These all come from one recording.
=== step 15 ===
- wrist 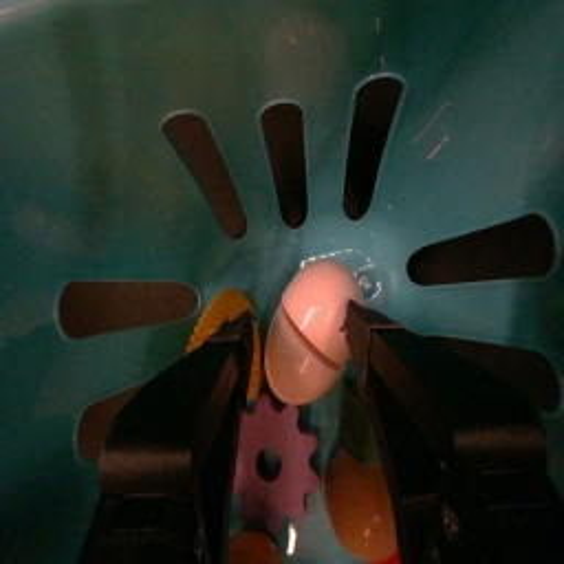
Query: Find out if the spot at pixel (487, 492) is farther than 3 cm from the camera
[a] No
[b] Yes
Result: [b] Yes
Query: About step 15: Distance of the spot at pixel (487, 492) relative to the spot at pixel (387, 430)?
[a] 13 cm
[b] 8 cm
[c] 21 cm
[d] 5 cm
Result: [d] 5 cm
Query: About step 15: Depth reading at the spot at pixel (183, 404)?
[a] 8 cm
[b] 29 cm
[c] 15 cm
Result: [a] 8 cm
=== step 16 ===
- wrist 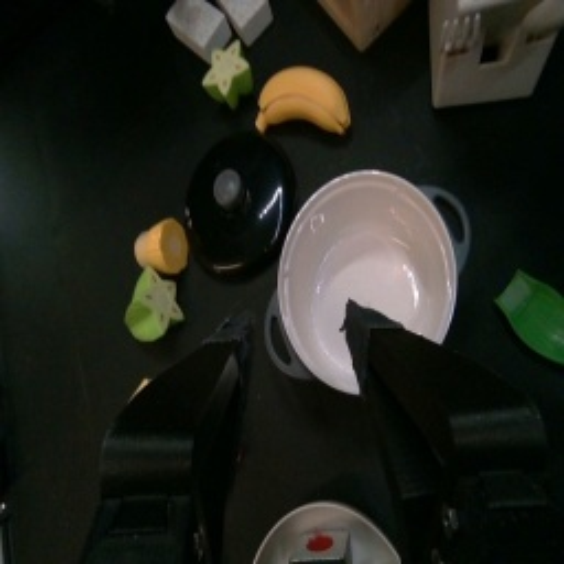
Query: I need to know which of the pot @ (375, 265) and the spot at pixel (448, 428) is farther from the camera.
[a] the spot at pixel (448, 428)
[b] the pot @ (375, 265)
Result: [b] the pot @ (375, 265)
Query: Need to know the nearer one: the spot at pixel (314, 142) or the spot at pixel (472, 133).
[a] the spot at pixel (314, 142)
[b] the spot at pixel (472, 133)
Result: [b] the spot at pixel (472, 133)
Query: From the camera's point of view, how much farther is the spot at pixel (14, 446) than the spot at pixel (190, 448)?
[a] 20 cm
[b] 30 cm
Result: [b] 30 cm
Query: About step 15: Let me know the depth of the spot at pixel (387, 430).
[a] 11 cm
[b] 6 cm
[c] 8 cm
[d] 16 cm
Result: [a] 11 cm
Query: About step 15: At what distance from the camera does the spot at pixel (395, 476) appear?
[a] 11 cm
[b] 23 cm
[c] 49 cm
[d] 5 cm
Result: [a] 11 cm
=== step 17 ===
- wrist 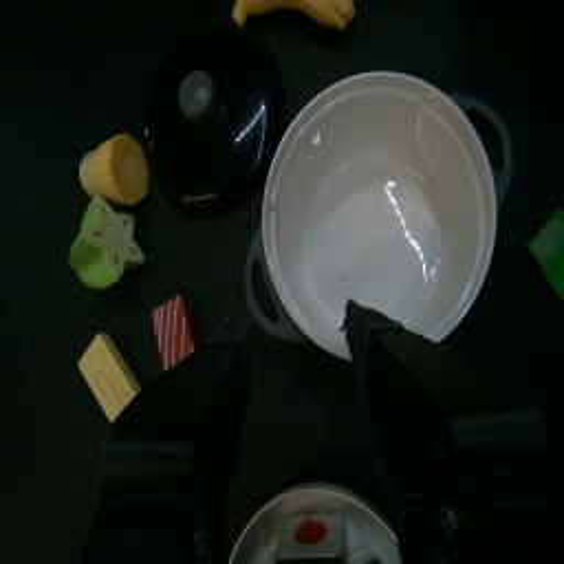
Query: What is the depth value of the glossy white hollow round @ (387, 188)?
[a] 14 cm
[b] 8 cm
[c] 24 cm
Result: [c] 24 cm
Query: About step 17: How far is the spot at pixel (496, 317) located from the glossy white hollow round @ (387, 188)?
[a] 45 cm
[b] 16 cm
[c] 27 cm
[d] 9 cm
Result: [d] 9 cm
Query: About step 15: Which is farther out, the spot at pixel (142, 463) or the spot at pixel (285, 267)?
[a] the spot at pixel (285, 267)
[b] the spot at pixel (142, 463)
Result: [a] the spot at pixel (285, 267)
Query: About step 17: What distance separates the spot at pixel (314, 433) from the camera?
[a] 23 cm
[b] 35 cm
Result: [a] 23 cm
